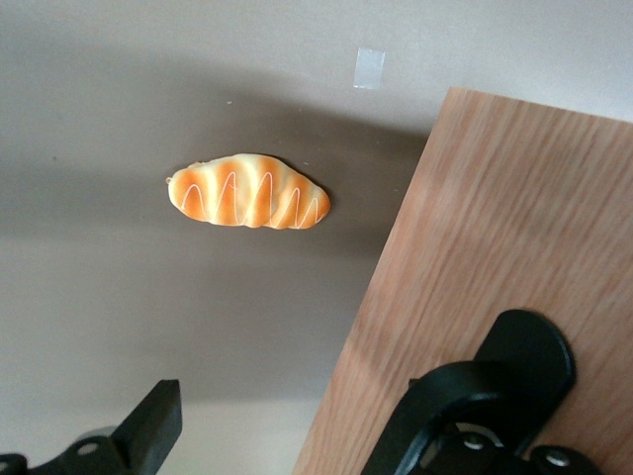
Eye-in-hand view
<question>Give the two-axis move, ignoring depth, that centers the gripper on the small bread-shaped toy. In inches, please.</question>
<answer>Left: 1.6 in, up: 2.7 in</answer>
<question>The small bread-shaped toy — depth (inches)?</question>
<answer>11.8 in</answer>
